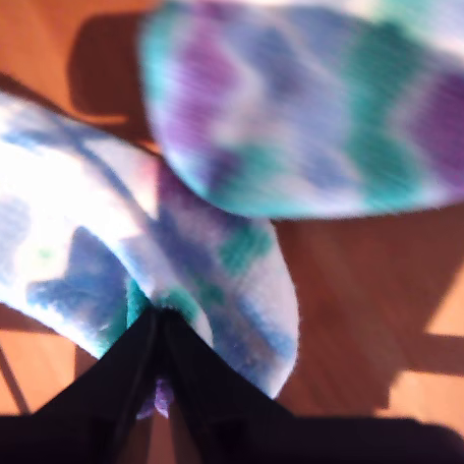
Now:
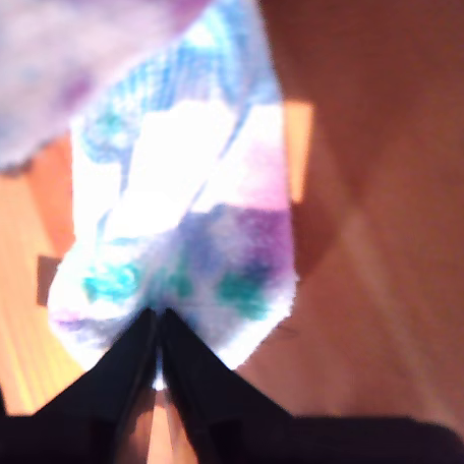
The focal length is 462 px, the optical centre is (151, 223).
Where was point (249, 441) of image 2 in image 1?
on the gripper
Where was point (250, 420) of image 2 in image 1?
on the gripper
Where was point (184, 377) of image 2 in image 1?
on the gripper
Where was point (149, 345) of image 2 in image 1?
on the gripper
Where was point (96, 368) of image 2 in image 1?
on the gripper
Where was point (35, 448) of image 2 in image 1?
on the gripper
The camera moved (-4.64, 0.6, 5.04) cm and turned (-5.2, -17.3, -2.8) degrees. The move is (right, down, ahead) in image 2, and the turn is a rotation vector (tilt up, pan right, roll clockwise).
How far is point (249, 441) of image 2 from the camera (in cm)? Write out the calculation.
In image 1: it moves with the camera, so can't triangulate
Depth ≈ 5.4 cm
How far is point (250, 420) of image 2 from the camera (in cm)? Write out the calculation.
In image 1: it moves with the camera, so can't triangulate
Depth ≈ 5.8 cm
